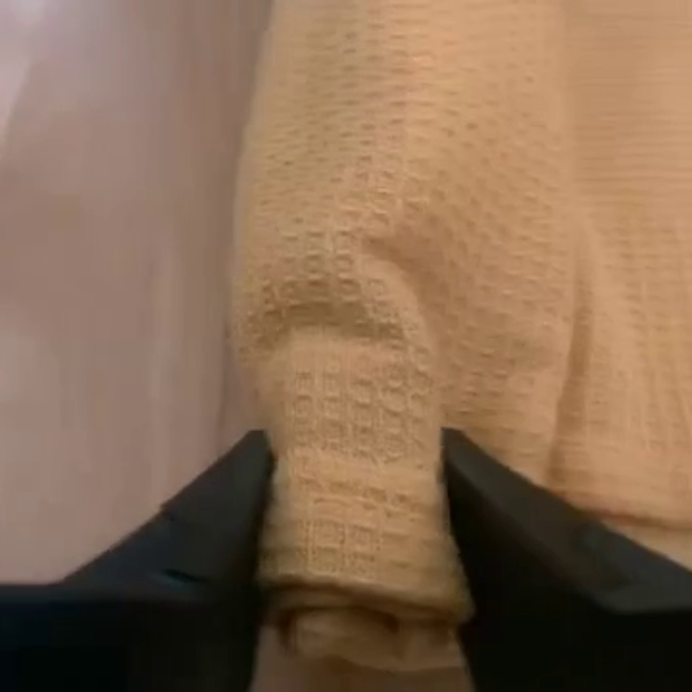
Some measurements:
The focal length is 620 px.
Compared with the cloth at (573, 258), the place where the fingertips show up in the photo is lower.
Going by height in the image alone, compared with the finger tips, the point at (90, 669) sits lower.
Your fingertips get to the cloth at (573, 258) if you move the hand 1.7 inches right, 1.2 inches up and 1.0 inches forward.
